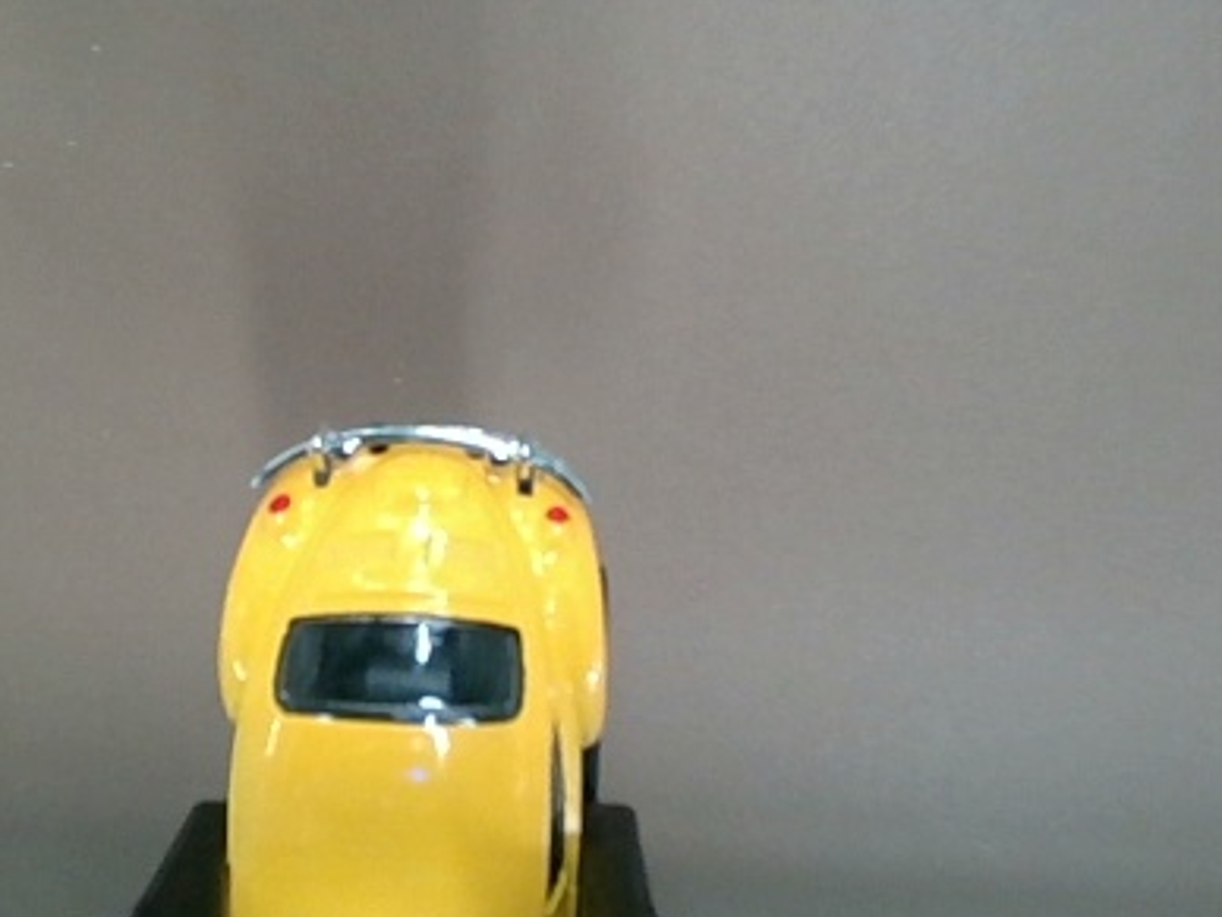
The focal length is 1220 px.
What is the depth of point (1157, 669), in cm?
27.0
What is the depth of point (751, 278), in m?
0.273
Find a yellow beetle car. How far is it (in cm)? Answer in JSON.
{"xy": [411, 641], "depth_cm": 13.3}
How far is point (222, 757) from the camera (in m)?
0.301
